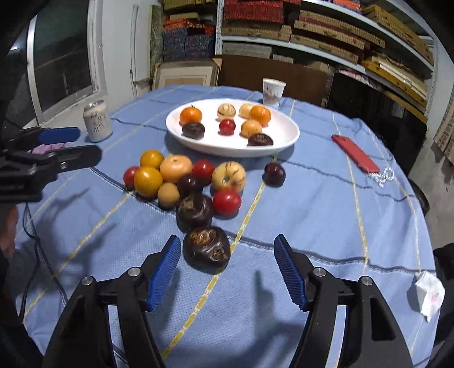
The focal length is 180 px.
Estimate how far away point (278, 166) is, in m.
0.228
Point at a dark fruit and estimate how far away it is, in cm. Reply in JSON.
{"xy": [205, 245], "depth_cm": 14.7}
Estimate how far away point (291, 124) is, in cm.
32.2
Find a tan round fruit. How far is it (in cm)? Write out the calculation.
Location: (229, 174)
Edge pixels: (212, 174), (246, 178)
Apparent size = √((246 − 212)² + (178 − 174)²) = 34 px
Real size ≈ 3.9 cm
Distance = focal length × real size ÷ apparent size = 180 × 3.9 ÷ 34 = 20.6 cm
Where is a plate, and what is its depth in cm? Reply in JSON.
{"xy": [283, 129], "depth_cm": 33.0}
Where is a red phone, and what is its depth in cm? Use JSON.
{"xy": [346, 143], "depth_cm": 34.7}
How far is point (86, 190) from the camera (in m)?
0.208
